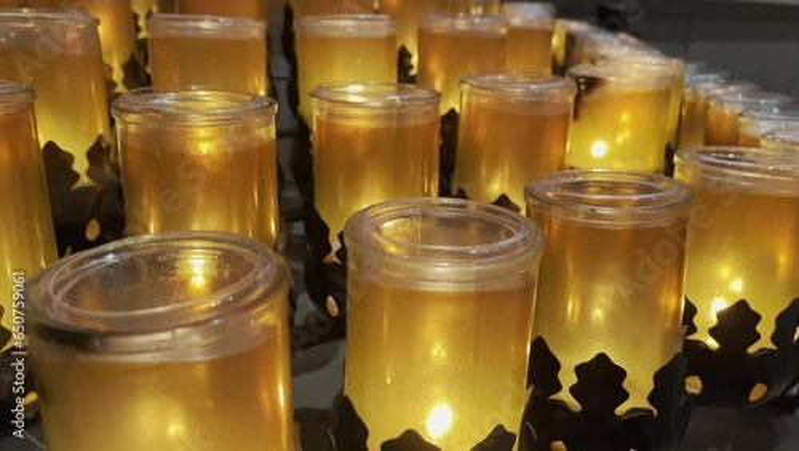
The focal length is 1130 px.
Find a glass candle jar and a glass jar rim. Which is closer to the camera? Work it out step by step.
Glass candle jar: at (609, 271), depth ≈ 36.2 cm
Glass jar rim: at (168, 312), depth ≈ 28.5 cm
Comparison: 28.5 < 36.2
Closer: glass jar rim
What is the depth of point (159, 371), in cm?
28.4
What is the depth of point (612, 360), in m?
0.369
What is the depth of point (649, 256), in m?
0.361
